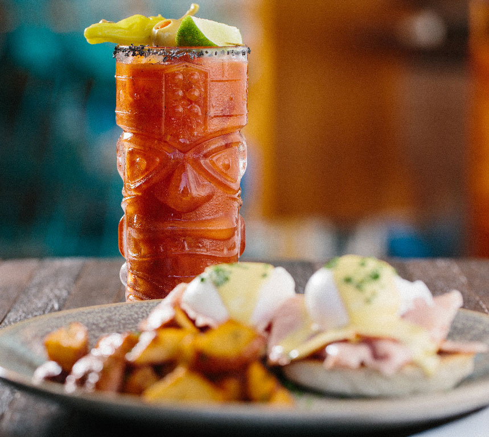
Now find how far the tiki glass seen at 179,163 is from the roasted potato cube seen at 183,388. Round it.
10in
Would you mind estimating how wide the tiki glass seen at 179,163 is? Round it.
3in
Is the ham slice seen at 368,355 or is the pepperoncini pepper seen at 123,31 the farther one from the camera?
The pepperoncini pepper
